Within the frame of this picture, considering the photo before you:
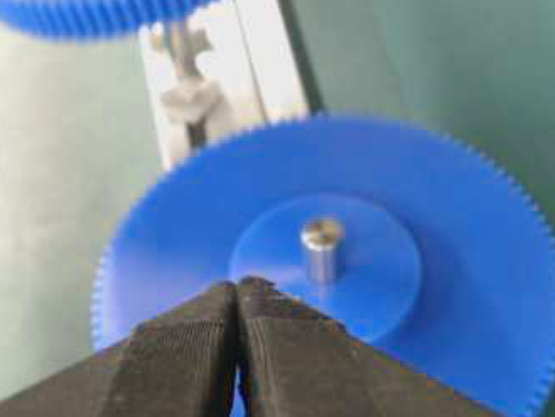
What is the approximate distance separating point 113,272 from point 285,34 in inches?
6.91

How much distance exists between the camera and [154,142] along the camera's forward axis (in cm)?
45.9

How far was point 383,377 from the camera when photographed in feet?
0.35

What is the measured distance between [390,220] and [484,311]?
4.1cm

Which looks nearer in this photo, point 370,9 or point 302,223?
point 302,223

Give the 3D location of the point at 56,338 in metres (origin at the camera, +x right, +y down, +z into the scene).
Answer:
(-0.082, 0.048, 0.404)

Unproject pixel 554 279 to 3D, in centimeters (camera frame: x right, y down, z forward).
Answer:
(8.5, 2.2, 33.9)

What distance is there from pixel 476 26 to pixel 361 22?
50 millimetres

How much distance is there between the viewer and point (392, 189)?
367 millimetres

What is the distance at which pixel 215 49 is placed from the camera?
45.8 cm

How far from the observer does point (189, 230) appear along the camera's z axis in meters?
0.36

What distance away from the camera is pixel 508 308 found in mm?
336

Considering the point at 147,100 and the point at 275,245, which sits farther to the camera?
the point at 147,100

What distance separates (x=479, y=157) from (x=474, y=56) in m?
0.12

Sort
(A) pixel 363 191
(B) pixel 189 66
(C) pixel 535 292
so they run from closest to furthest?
(C) pixel 535 292, (A) pixel 363 191, (B) pixel 189 66

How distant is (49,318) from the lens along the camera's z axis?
41.0 centimetres

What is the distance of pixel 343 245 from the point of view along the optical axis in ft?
1.12

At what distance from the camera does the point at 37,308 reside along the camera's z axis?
41.3cm

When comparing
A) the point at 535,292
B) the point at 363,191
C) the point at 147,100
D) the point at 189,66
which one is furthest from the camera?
the point at 147,100

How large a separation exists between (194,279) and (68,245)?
9.7cm

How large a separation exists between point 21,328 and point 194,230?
3.56 inches

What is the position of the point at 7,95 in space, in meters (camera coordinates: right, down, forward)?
(-0.118, -0.050, 0.483)
